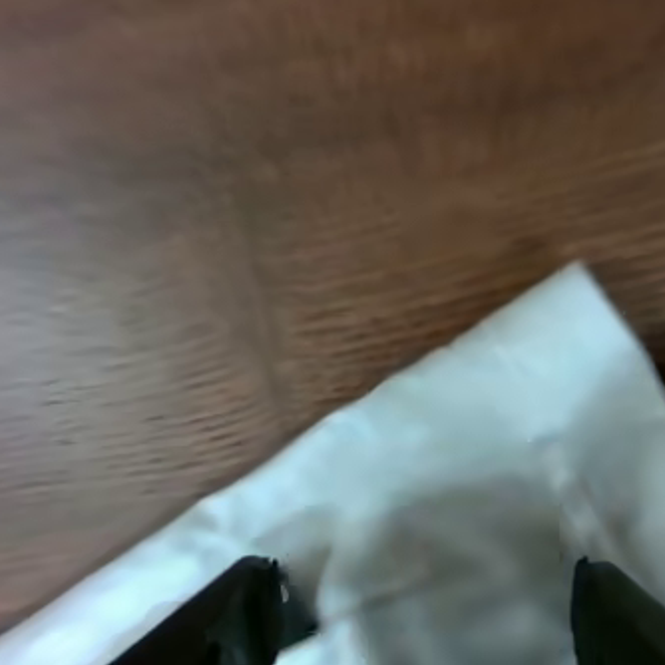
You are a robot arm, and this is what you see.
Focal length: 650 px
Q1. Before approaching the cloth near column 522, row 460, how far must I move horizontally and vertically to be lined up?
A1. 0.7 inches right, 0.3 inches up

Q2. Advance the TCP 1.6 inches along its approach direction: would it remain short of the cloth?
A2. No

